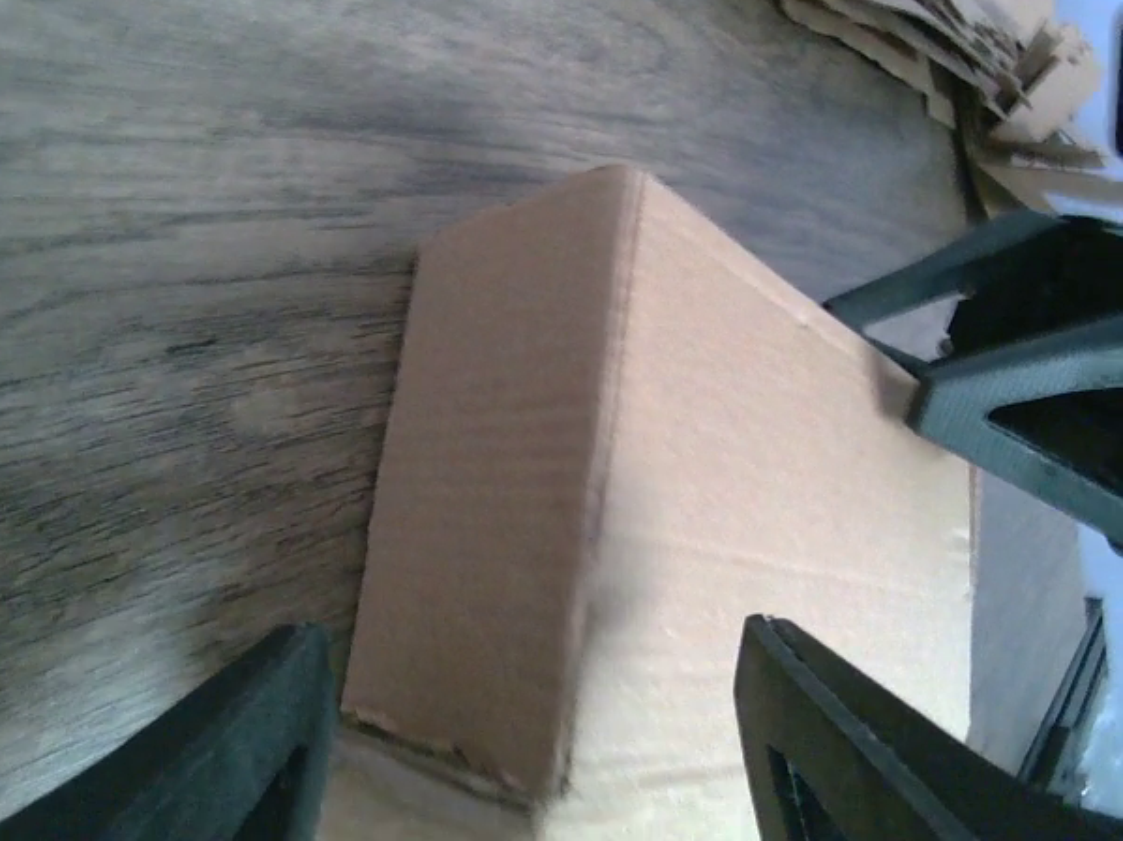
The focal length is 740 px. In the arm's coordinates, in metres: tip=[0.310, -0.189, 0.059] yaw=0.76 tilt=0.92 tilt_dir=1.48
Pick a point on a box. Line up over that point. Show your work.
Box: at (645, 452)
Going straight down, the gripper lands at: (513, 660)
Gap right in the image: about 0.018 m
Gap up in the image: about 0.028 m
Image right, in the arm's axes = (cos(yaw), sin(yaw)) = (cos(0.76), sin(0.76)) = (0.725, 0.689)
Image up, in the arm's axes = (-sin(yaw), cos(yaw)) = (-0.689, 0.725)
Move = gap right * image right + gap up * image up = 0.018 * (0.725, 0.689) + 0.028 * (-0.689, 0.725) = (-0.006, 0.033) m
Target = tip + move = (0.310, -0.189) + (-0.006, 0.033) = (0.304, -0.156) m
Distance to move = sqrt((-0.006)^2 + 0.033^2) = 0.034 m
Lined up before moving (within 0.02 m)? 0.034 >= 0.02, so no
